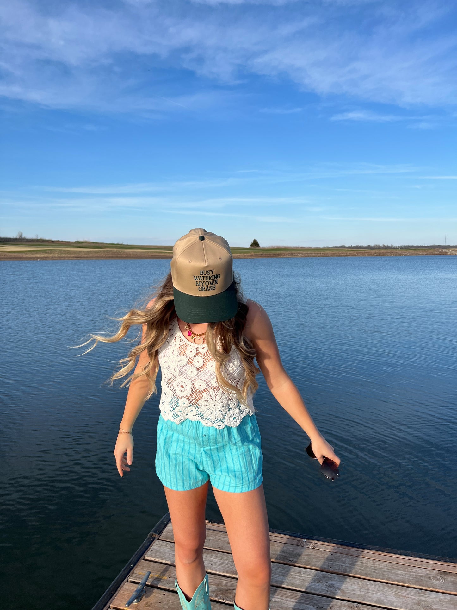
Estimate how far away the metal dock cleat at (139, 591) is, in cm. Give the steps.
Opposite edges: (150, 571), (126, 607)
Real size ≈ 26.6 cm
Size in the image = √((150 − 126)² + (607 − 571)²) = 43 px
Focal length ≈ 450 px
Distance = focal length × real size ÷ size in the image = 450 × 26.6 ÷ 43 = 278.4 cm
